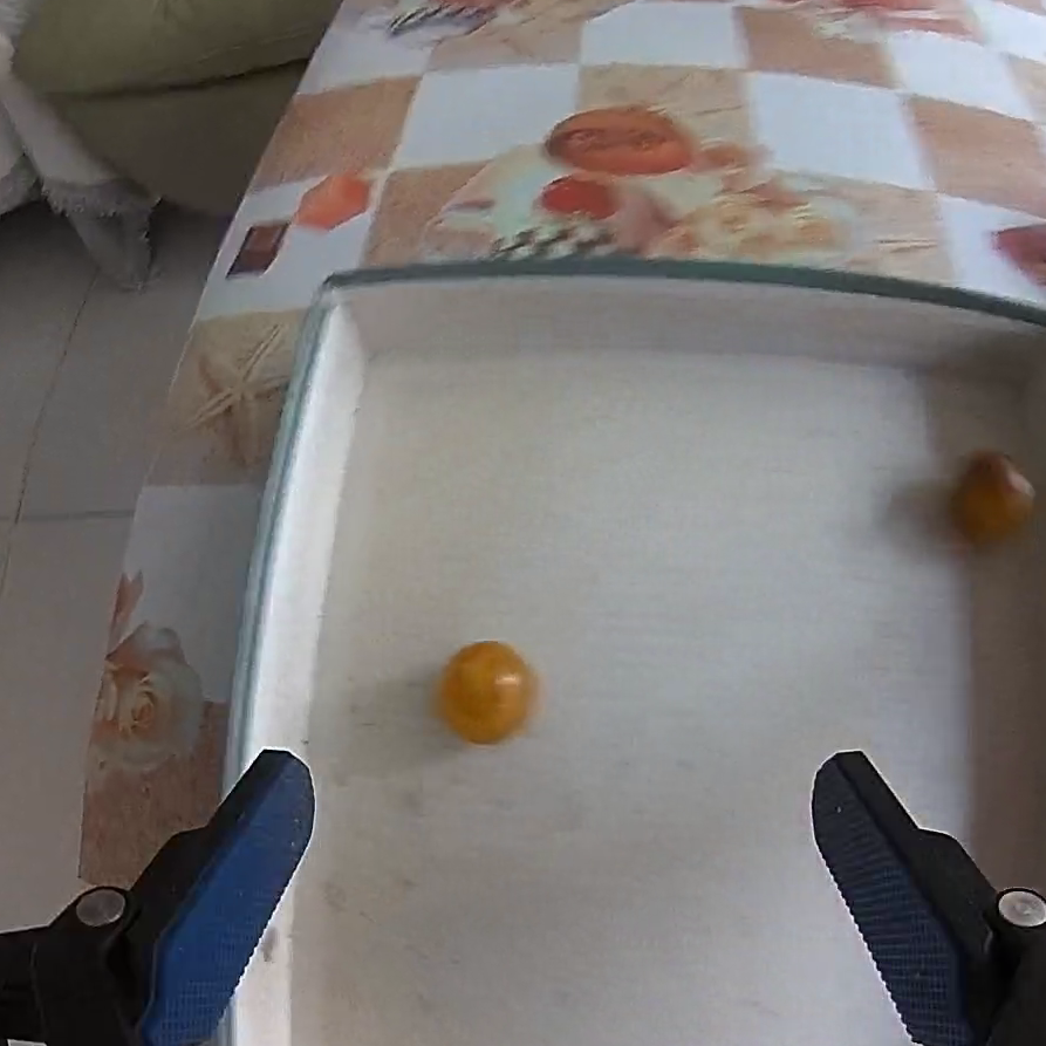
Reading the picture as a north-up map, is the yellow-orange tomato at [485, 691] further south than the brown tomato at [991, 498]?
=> yes
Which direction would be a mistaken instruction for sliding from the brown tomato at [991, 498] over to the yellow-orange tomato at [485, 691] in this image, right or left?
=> right
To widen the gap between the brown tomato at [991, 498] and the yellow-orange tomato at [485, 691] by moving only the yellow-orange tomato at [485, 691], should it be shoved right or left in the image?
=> left
